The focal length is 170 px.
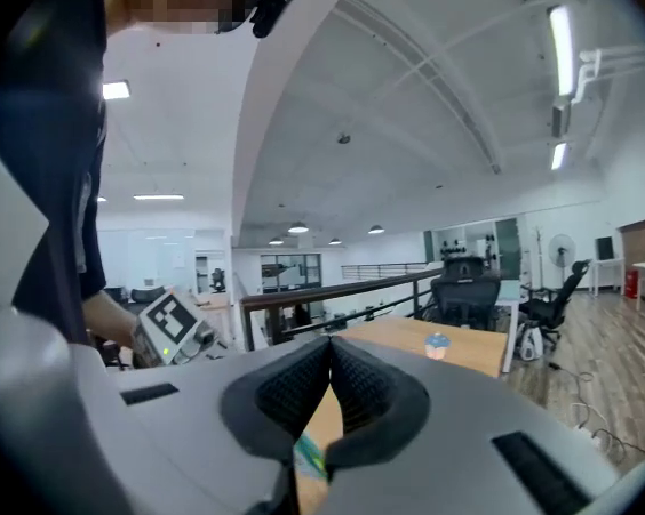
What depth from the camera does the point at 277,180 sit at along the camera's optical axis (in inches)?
158.65

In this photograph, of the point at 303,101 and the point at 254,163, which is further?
the point at 303,101

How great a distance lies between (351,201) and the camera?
5446 mm

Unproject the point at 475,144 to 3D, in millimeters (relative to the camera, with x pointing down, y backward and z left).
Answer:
(-2370, -2429, -3163)

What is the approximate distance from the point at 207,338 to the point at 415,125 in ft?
11.904

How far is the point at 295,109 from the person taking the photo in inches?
81.44

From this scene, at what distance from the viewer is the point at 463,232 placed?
459.7cm

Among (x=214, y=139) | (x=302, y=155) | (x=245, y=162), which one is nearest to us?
(x=245, y=162)

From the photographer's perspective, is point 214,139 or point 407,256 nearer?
point 214,139

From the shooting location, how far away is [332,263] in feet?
22.230

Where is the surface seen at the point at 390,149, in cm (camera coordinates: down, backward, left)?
(-222.8, -301.1, -137.1)

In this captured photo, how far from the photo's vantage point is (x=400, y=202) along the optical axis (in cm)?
513.8

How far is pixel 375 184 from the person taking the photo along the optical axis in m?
4.509

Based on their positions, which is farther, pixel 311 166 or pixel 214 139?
pixel 311 166

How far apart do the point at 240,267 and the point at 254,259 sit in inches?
22.94

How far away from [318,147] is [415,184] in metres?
3.275

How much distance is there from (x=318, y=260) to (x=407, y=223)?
3663 mm

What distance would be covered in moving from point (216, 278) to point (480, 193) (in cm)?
846.5

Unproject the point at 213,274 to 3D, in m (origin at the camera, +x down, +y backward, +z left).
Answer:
(0.580, -5.254, 3.623)

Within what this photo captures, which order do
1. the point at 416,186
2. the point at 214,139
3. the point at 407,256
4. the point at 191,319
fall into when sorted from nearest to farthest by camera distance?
the point at 191,319
the point at 214,139
the point at 416,186
the point at 407,256

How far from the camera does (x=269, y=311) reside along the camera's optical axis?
3.030ft

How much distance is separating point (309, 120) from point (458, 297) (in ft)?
10.006

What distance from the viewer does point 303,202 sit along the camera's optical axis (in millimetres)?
5293
